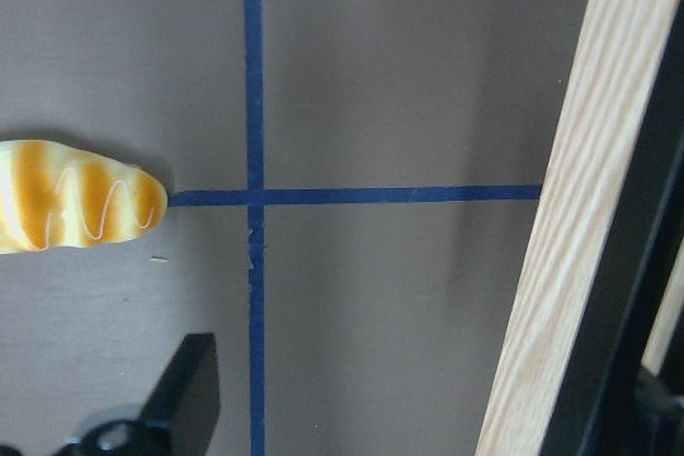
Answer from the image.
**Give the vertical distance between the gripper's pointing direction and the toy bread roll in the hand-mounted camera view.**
up: 1.4 centimetres

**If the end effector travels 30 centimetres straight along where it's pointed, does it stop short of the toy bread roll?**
no

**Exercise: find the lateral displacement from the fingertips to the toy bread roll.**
left: 17.5 centimetres

